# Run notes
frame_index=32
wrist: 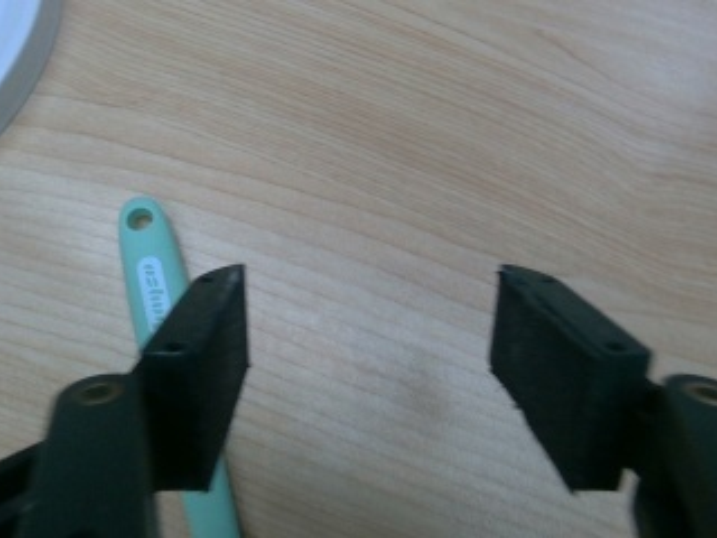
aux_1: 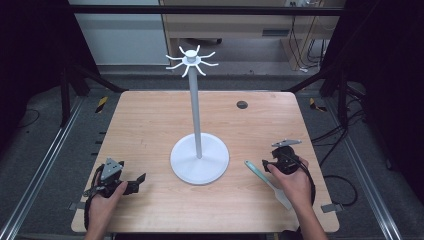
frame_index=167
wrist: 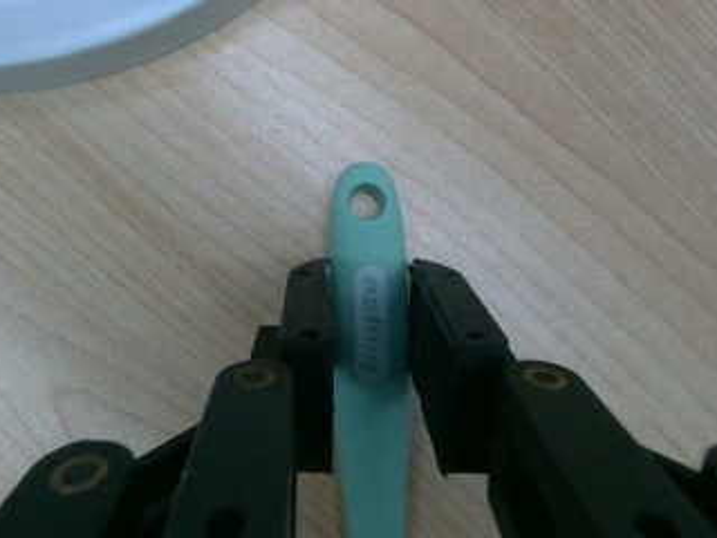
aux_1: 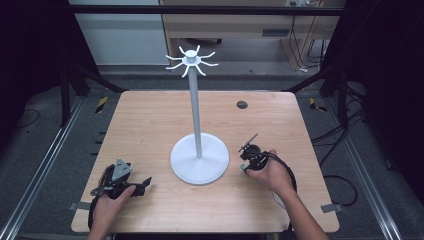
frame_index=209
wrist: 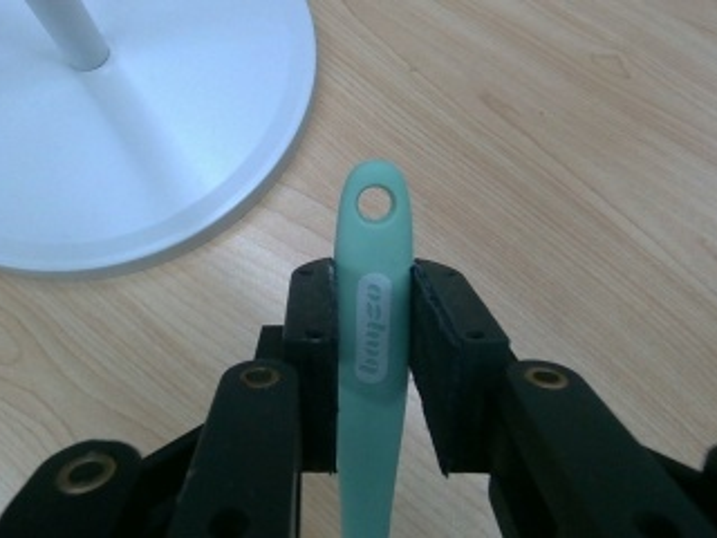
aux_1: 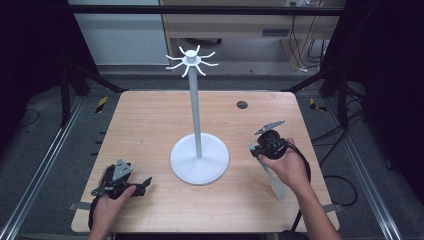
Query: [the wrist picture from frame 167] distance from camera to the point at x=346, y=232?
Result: 8.9 cm
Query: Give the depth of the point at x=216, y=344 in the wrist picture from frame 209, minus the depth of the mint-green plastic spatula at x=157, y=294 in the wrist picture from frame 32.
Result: 5.7 cm
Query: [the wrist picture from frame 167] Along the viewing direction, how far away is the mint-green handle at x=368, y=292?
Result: 8.9 cm
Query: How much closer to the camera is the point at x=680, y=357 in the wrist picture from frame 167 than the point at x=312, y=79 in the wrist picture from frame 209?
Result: 10.2 cm
